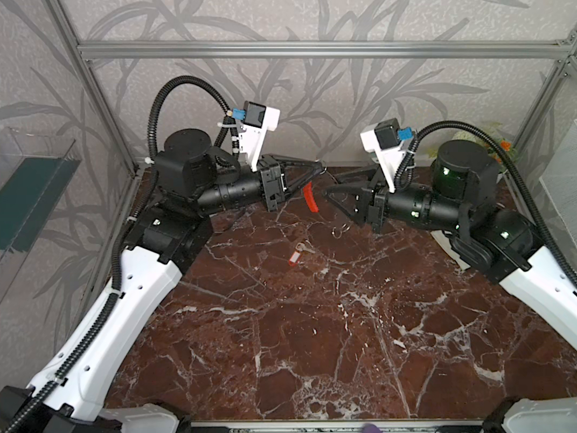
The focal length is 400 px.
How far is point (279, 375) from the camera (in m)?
0.844
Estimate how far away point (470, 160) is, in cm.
46.8
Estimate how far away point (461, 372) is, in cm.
84.9
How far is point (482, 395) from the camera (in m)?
0.819
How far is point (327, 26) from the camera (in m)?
0.953
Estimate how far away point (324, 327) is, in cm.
90.9
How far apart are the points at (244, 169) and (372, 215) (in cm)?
18.9
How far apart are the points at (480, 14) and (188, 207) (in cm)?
83.5
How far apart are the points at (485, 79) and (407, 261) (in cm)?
53.5
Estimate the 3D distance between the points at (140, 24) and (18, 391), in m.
0.822
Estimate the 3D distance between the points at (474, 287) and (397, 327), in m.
0.228
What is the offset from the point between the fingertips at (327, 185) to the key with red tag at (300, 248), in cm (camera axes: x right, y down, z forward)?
-4.6, 14.9, 44.2
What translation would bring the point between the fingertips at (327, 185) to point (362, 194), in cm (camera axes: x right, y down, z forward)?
4.4, 1.5, -6.4
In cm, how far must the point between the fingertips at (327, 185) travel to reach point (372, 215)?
10.0
